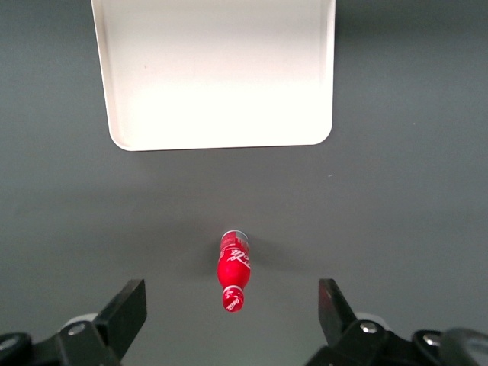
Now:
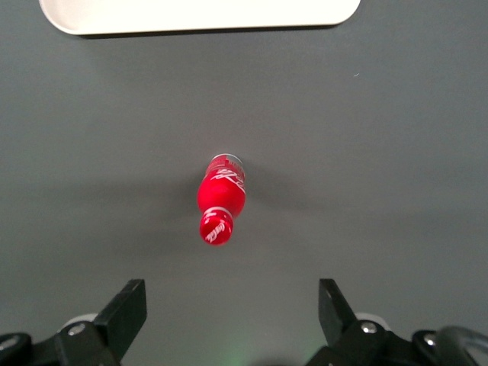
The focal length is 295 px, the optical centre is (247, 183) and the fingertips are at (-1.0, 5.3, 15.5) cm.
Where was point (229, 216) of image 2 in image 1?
[241, 292]
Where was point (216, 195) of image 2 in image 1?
[231, 276]
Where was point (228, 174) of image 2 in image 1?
[238, 255]
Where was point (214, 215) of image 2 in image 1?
[232, 292]
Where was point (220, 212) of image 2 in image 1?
[235, 290]
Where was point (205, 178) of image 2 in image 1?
[222, 257]
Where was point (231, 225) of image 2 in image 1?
[242, 298]
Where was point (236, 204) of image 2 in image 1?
[245, 279]
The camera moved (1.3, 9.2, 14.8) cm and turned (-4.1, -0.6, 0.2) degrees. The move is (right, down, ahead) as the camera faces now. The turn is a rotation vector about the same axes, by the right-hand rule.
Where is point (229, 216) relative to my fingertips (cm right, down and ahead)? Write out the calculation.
Match in image 1: (241, 292)
Lens distortion: small
Corrected for the turn = (241, 292) rotated by (4.1, 0.6, -0.2) degrees = (245, 269)
Parallax in y = 269 - 216 = 53 px
Pixels from centre = 269 - 183 = 86 px
Depth = (focal length · move down - pixels from centre · move ahead) / parallax = (295 · 9.2 - 86 · 14.8) / 53 = (2714 - 1272.8) / 53 = 1441.2 / 53 = 27.2 cm
Right of the camera = (x - centre x) · depth / focal length = (229 - 247) · 27.2 / 295 = -1.7 cm
Down from the camera = (y - centre y) · depth / focal length = (216 - 183) · 27.2 / 295 = 3.0 cm
From the fingertips = (right, down, depth) - fingertips = (-1.7, 3.0, 27.2) - (-1.0, 5.3, 15.5) = (-0.7, -2.3, 11.7) cm
Between the fingers? no
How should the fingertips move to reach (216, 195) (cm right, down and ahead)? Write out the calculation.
Match in image 1: (231, 276)
Lens distortion: small
Corrected for the turn = (231, 276) rotated by (4.1, 0.6, -0.2) degrees = (235, 253)
Parallax in y = 253 - 195 = 58 px
Pixels from centre = 253 - 183 = 70 px
Depth = (focal length · move down - pixels from centre · move ahead) / parallax = (295 · 9.2 - 70 · 14.8) / 58 = (2714 - 1036) / 58 = 1678 / 58 = 28.9 cm
Right of the camera = (x - centre x) · depth / focal length = (216 - 247) · 28.9 / 295 = -3.0 cm
Down from the camera = (y - centre y) · depth / focal length = (195 - 183) · 28.9 / 295 = 1.2 cm
From the fingertips = (right, down, depth) - fingertips = (-3.0, 1.2, 28.9) - (-1.0, 5.3, 15.5) = (-2.0, -4.1, 13.4) cm
Between the fingers? no
